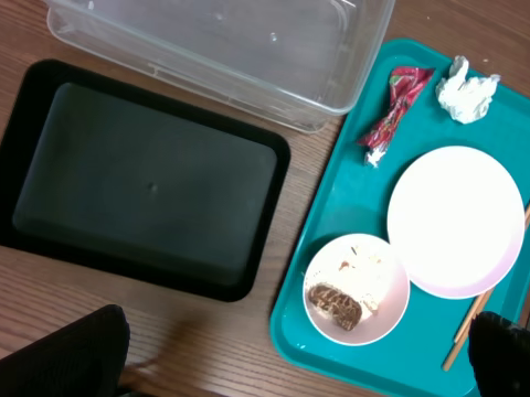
Advance the TCP 74 centimeters along its approach direction: would it remain short of the white tissue at x=465, y=95?
no
How much space is there between your fingertips and the plate at x=455, y=211? Reply in plain English.
Estimated at 41.0 centimeters.
Which way should I jog the tool to line it up with the bowl at x=389, y=288, left or right? Reply in plain English.
My answer: right.
What's the remaining forward stroke to the bowl at x=389, y=288? Reply in plain English.
The bowl at x=389, y=288: 25.4 centimeters.
